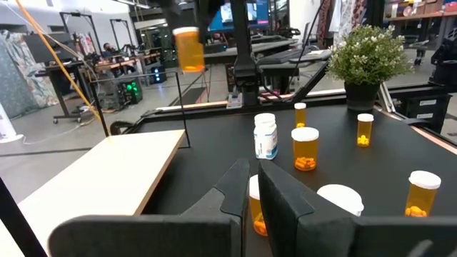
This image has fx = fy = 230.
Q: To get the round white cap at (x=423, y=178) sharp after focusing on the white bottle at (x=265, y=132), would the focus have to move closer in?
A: yes
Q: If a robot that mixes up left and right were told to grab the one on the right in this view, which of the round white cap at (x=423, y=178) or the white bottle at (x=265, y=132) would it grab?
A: the white bottle
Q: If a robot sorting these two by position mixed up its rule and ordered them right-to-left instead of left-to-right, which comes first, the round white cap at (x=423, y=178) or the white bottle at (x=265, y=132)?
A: the round white cap
